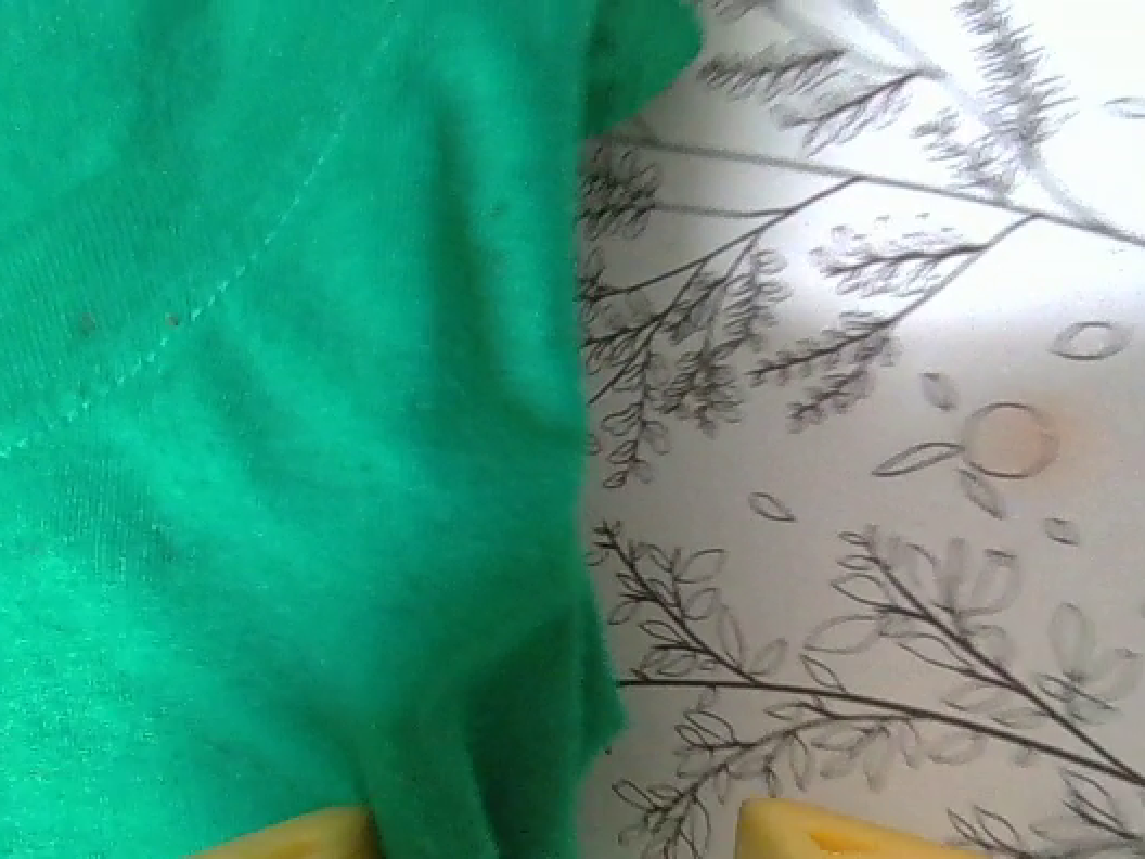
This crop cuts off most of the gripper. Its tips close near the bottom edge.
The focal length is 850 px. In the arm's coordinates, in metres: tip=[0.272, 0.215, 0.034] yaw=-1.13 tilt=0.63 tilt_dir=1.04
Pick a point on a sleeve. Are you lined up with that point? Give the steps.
Sleeve: at (645, 42)
Spot straight below the gripper: (589, 818)
Offset right in the image ≈ 0.008 m
Offset up in the image ≈ 0.099 m
Image right, in the arm's axes = (cos(yaw), sin(yaw)) = (cos(-1.13), sin(-1.13)) = (0.427, -0.904)
Image up, in the arm's axes = (-sin(yaw), cos(yaw)) = (0.904, 0.427)
Move = offset right · image right + offset up · image up = 0.008 · (0.427, -0.904) + 0.099 · (0.904, 0.427) = (0.093, 0.035) m
Target = tip + move = (0.272, 0.215) + (0.093, 0.035) = (0.365, 0.250) m
Distance to move = √(0.093² + 0.035²) = 0.099 m
Lined up (within 0.02 m)? 0.099 ≥ 0.02, so no
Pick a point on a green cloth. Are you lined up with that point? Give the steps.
Green cloth: at (217, 406)
Spot straight below the gripper: (589, 818)
Offset right in the image ≈ -0.047 m
Offset up in the image ≈ 0.053 m
Image right, in the arm's axes = (cos(yaw), sin(yaw)) = (cos(-1.13), sin(-1.13)) = (0.427, -0.904)
Image up, in the arm's axes = (-sin(yaw), cos(yaw)) = (0.904, 0.427)
Move = offset right · image right + offset up · image up = -0.047 · (0.427, -0.904) + 0.053 · (0.904, 0.427) = (0.028, 0.065) m
Target = tip + move = (0.272, 0.215) + (0.028, 0.065) = (0.300, 0.280) m
Distance to move = √(0.028² + 0.065²) = 0.071 m
Lined up (within 0.02 m)? 0.071 ≥ 0.02, so no
